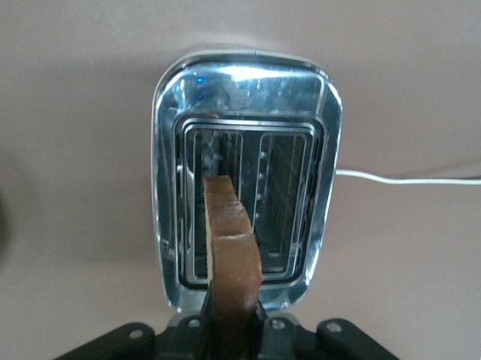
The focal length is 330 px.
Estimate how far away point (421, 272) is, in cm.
61.0
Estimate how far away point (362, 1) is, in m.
0.41
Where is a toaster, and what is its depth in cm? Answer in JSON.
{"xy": [249, 115], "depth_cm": 25.1}
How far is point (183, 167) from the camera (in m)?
0.26
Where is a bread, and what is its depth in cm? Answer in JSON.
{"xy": [234, 261], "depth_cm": 12.5}
